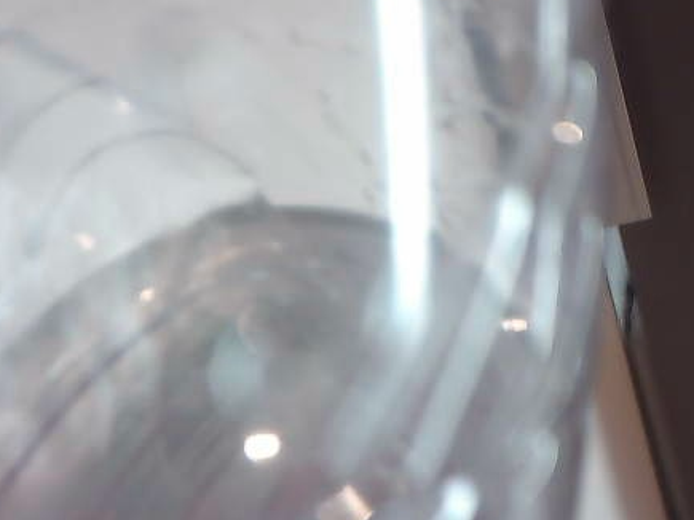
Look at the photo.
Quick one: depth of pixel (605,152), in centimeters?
49.8 centimeters.

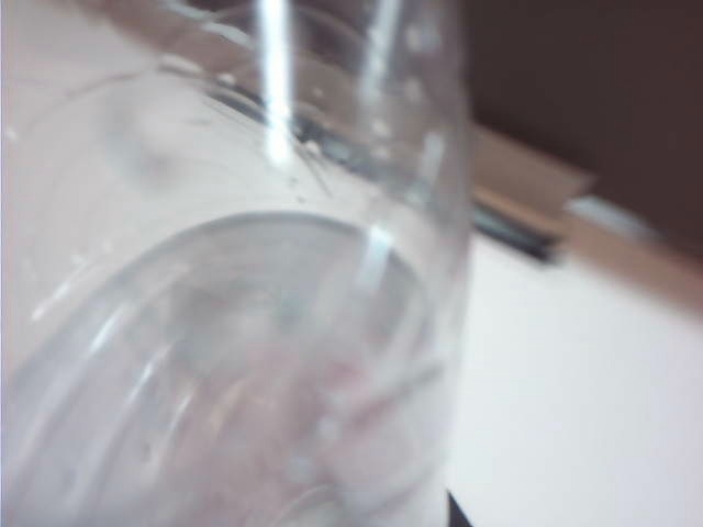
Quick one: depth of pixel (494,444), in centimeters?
28.5 centimeters.

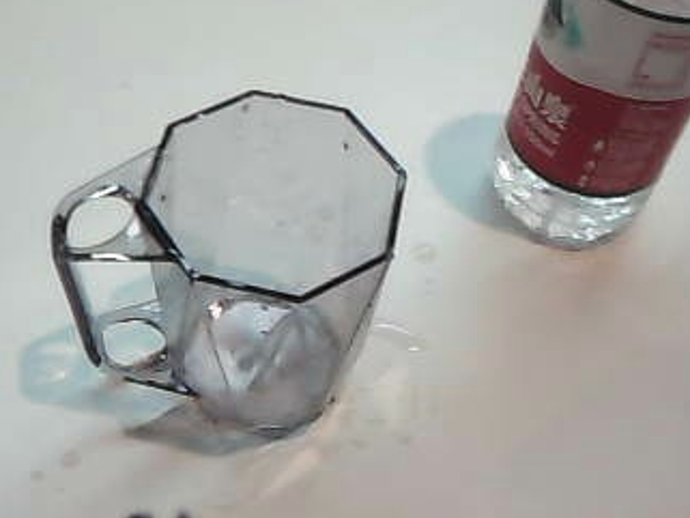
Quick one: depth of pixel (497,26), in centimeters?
50.4 centimeters.

